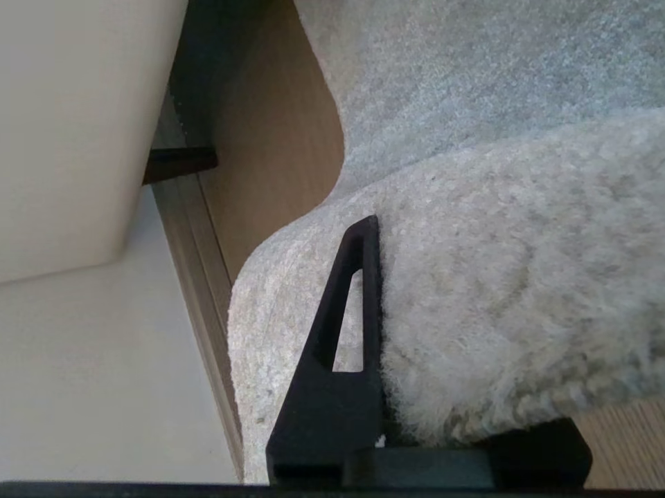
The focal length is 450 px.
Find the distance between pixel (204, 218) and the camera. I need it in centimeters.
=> Pixel (204, 218) sits about 72.5 cm away.
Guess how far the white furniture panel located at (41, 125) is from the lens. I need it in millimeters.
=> Roughly 343 mm.
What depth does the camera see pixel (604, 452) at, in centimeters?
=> Its depth is about 24.5 cm.
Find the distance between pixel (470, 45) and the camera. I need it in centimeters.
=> Roughly 24.4 cm.
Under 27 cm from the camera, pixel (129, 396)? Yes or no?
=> no
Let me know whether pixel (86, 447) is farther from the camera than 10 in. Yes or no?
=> yes
